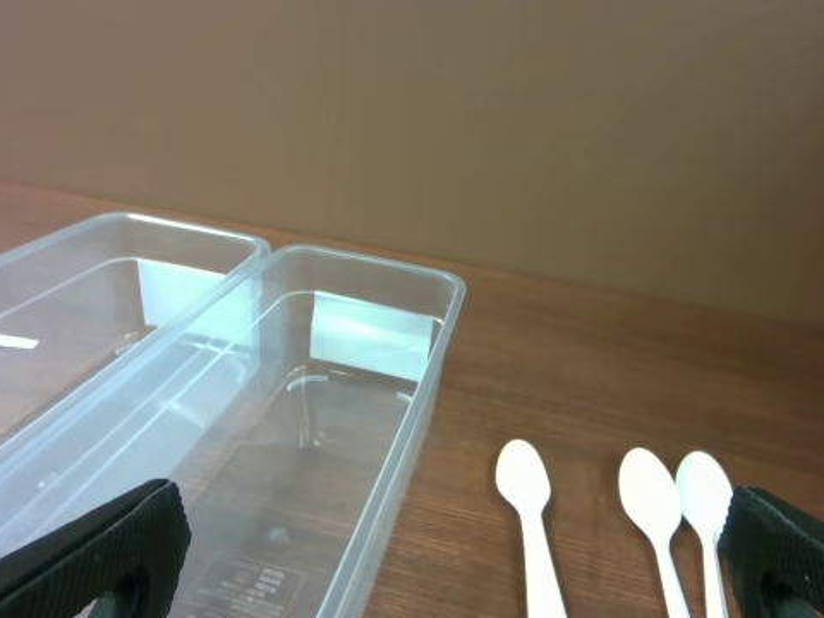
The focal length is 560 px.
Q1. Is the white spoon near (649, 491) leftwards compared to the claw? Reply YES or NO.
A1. NO

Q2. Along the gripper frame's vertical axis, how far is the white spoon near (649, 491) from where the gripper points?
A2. down: 17.9 cm

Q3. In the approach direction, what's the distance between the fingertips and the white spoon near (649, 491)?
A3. about 19.8 cm

